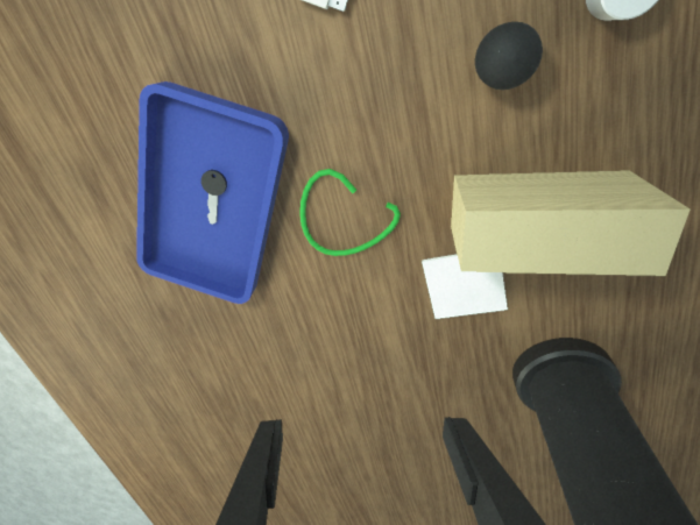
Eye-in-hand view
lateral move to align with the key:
0.109 m to the left
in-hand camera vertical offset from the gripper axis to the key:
0.012 m up
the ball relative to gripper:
0.102 m to the right, 0.113 m up and 0.176 m forward
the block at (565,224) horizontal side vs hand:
right
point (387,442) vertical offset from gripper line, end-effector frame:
0.308 m down
